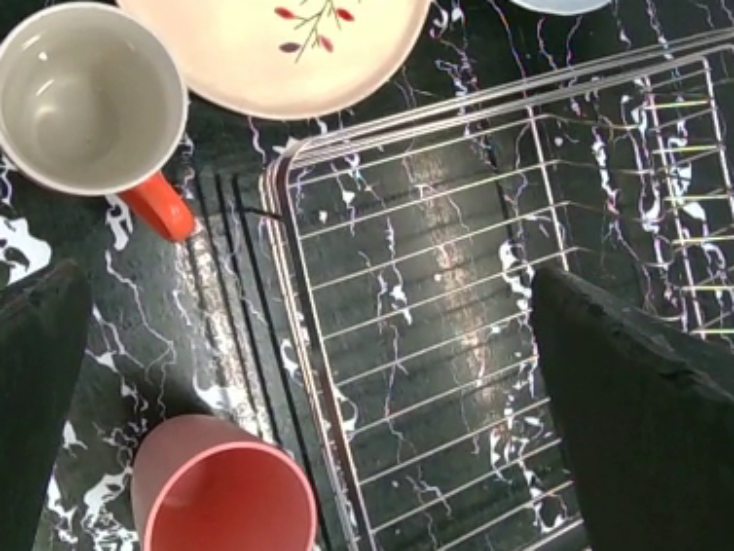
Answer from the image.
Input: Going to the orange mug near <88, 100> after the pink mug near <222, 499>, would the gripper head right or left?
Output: left
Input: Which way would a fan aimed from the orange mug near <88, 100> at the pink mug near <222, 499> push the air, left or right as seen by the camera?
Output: right
